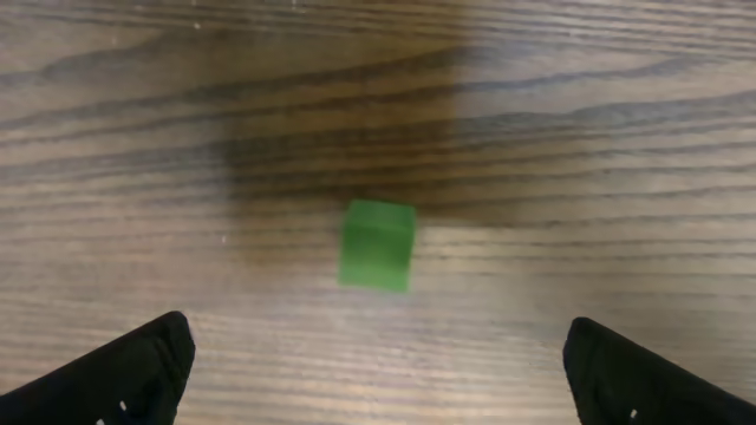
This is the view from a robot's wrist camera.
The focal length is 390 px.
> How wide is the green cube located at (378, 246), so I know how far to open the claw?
2.6 cm.
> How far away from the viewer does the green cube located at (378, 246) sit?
13.9 cm.
